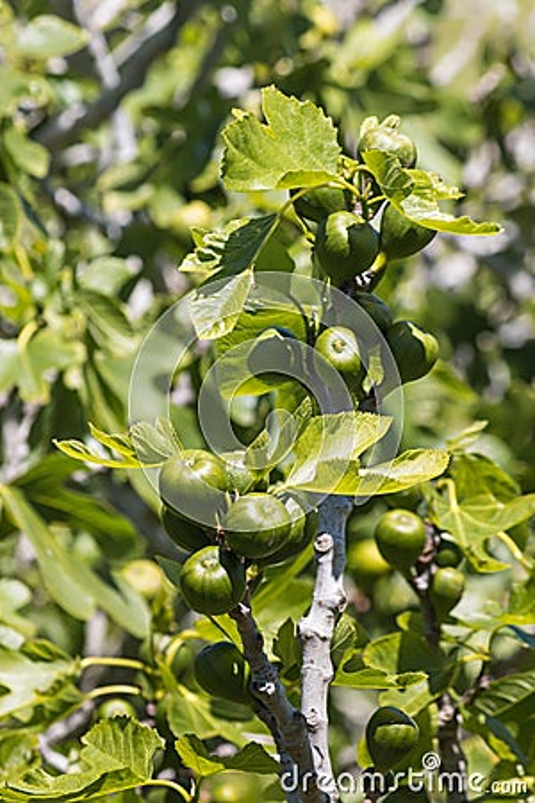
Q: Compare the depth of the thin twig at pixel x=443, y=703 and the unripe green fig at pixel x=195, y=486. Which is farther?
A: thin twig
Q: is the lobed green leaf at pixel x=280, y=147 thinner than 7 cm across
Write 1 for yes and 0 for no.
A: 1
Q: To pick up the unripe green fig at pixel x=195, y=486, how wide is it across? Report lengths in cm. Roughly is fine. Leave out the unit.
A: 4
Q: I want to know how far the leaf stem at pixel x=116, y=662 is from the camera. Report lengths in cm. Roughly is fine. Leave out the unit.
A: 118
